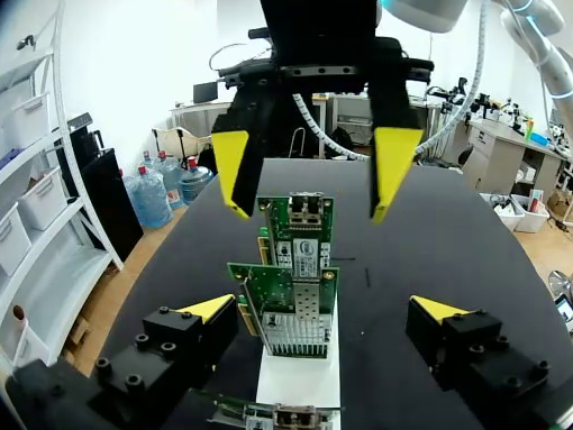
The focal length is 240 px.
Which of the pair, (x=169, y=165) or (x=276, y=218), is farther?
(x=169, y=165)

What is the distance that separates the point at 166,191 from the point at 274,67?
192.4 centimetres

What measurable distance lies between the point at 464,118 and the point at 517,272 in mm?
1990

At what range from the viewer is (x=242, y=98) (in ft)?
0.449

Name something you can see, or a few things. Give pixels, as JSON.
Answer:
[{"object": "network port", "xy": [309, 208]}]

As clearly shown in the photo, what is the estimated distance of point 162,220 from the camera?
66.89 inches

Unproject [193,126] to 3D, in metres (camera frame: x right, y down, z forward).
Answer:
(-1.282, -1.172, 2.864)

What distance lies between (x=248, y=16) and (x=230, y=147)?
10.369 ft

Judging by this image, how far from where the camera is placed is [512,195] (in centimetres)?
137.4

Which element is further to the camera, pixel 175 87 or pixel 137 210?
pixel 175 87

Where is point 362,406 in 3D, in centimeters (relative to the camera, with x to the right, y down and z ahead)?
(6.4, 18.5, 16.2)

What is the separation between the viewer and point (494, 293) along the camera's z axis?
0.757 feet

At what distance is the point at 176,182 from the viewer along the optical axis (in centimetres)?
178.8

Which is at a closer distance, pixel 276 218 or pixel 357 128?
pixel 276 218

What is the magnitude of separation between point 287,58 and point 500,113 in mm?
3128

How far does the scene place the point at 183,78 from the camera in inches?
94.54

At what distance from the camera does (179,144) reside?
181.6 centimetres

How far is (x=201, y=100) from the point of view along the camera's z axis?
7.616 ft
